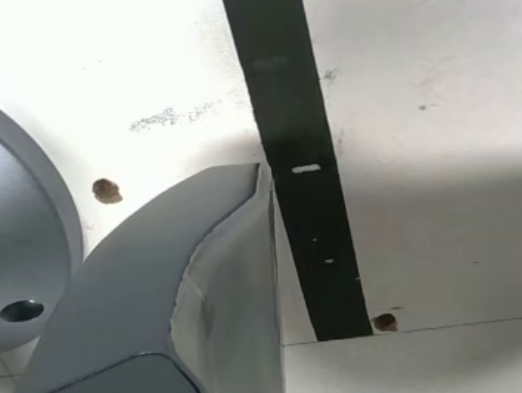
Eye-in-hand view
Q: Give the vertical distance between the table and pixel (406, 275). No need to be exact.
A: 0 cm
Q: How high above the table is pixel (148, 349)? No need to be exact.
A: 10 cm
